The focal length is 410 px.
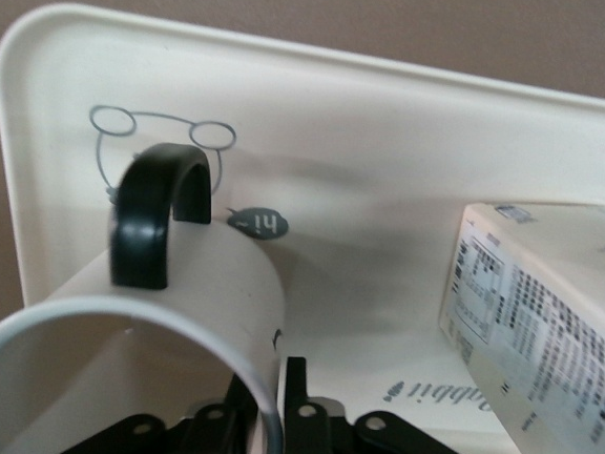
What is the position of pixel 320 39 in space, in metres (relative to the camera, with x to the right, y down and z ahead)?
(0.007, -0.075, 0.163)

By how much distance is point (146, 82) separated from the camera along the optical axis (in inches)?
6.44

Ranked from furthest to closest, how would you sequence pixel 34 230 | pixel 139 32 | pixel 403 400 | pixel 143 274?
pixel 403 400 > pixel 34 230 > pixel 139 32 > pixel 143 274

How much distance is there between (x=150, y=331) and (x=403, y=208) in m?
0.140

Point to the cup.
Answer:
(127, 380)

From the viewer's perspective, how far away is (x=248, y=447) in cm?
13.1

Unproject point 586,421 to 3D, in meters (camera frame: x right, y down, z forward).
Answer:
(0.090, 0.062, 0.128)

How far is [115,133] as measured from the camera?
0.562 feet

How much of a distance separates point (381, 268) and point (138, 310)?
5.01 inches

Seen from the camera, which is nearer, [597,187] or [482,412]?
[597,187]

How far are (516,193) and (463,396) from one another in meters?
0.129

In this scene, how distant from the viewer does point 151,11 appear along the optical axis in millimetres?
156

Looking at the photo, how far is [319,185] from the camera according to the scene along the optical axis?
0.186 metres

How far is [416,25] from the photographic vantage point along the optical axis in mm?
163

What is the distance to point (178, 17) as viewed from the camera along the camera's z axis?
6.18 inches

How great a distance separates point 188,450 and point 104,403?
0.332ft

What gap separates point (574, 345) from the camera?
0.130m

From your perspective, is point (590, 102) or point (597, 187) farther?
point (597, 187)
